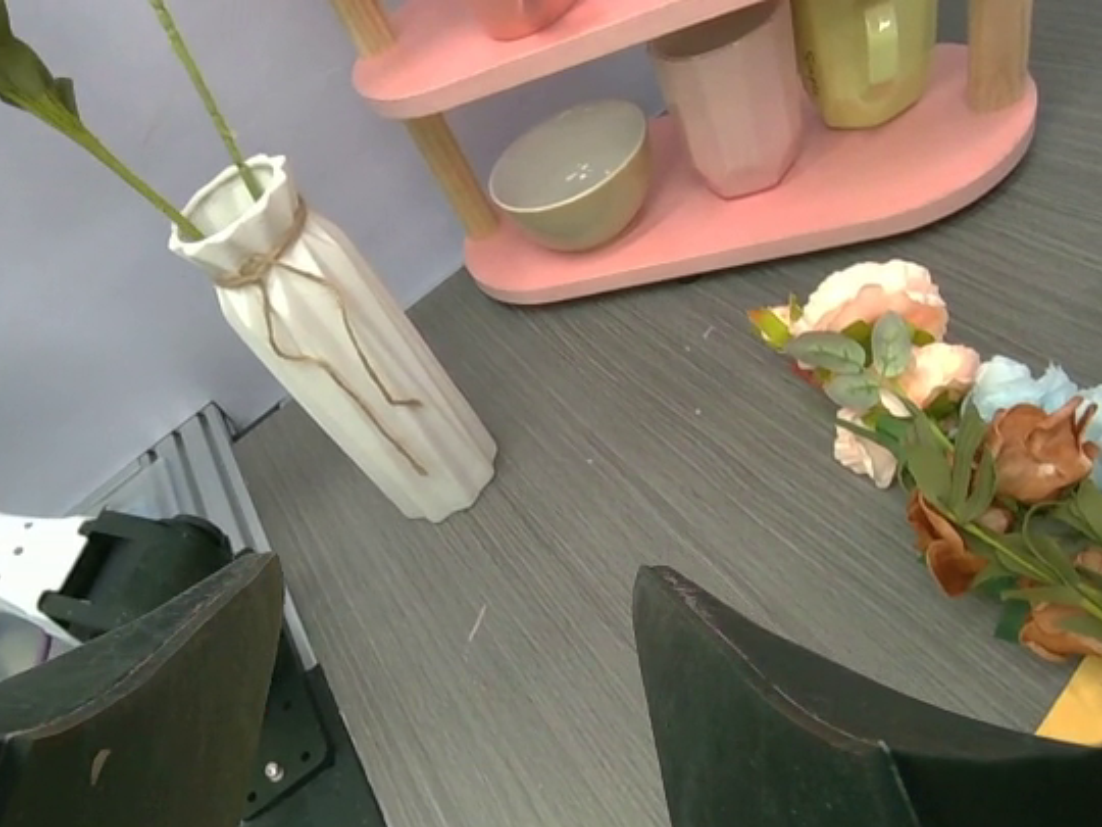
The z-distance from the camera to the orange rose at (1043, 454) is 29.2 centimetres.
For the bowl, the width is 11.1 centimetres.
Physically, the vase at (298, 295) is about 24.3 centimetres in length.
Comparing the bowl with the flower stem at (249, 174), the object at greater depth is the bowl.
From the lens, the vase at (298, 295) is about 39.7 centimetres away.
